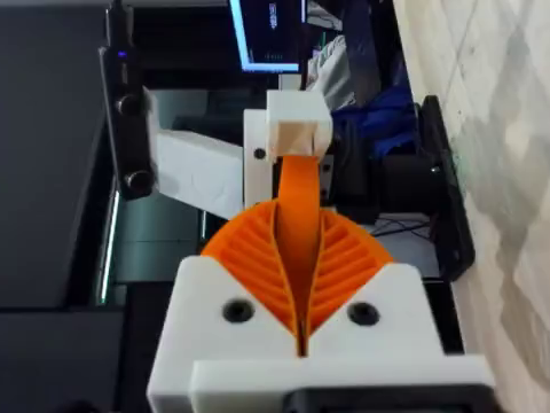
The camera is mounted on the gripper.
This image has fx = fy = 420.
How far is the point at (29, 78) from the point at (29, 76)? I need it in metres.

About 0.016 m apart.

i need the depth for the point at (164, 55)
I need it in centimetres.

306.9 cm or so.

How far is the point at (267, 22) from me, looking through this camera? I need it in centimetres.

Roughly 187.3 cm.

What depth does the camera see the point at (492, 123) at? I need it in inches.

Roughly 13.3 in from the viewpoint.

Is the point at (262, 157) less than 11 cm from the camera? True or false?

false

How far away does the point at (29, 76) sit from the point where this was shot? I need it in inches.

Estimated at 109.7 in.

